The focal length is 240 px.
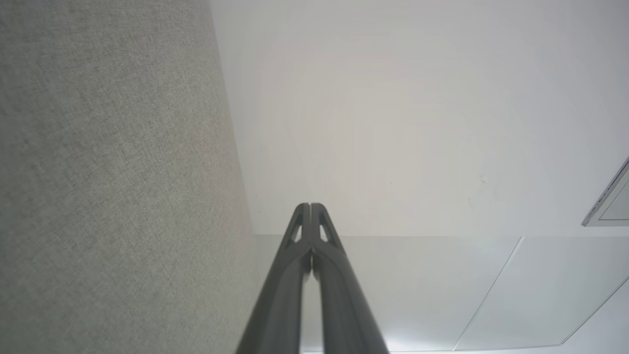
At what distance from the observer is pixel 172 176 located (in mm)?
208

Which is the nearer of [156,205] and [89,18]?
[89,18]

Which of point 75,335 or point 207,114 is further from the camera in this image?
point 207,114

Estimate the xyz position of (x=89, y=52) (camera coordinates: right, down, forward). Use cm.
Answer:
(-12.8, -6.7, 13.4)

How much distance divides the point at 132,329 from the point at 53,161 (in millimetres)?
129

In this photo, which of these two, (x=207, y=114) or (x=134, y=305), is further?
(x=207, y=114)

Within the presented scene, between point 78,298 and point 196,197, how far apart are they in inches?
5.06

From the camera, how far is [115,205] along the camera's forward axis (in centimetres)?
15.2

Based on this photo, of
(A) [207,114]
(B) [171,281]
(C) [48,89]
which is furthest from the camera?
(A) [207,114]

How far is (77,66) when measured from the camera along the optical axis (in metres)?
0.127

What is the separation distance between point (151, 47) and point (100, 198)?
0.400 feet

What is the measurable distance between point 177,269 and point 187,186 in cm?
7.7

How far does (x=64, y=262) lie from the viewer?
12.1 cm

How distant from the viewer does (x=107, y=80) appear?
14.6 cm

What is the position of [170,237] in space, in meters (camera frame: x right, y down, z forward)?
(-0.121, 0.060, 0.206)

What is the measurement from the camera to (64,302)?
0.121 m

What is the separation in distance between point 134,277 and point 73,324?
0.043 metres

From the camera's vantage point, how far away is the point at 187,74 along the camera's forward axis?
24.0 cm

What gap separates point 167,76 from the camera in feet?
0.677

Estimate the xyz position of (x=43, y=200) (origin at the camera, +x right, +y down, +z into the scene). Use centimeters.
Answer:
(-13.0, 1.6, 11.2)

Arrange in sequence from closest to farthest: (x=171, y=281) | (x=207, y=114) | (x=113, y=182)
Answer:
(x=113, y=182)
(x=171, y=281)
(x=207, y=114)

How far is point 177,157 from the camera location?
0.216m

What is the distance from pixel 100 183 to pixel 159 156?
0.056 meters
